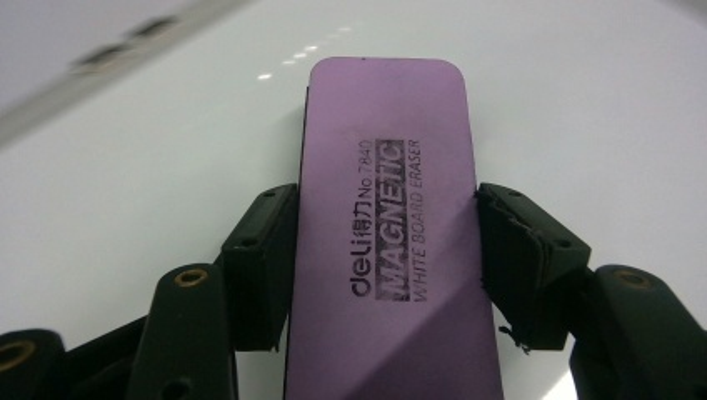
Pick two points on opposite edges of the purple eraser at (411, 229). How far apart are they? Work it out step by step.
Real span ~ 4.3 cm
Edges: (299, 229), (477, 229)
Span in the image = 477 - 299 = 178 px
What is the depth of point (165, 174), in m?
0.140
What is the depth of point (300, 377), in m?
0.076
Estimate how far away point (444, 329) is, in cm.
8.0
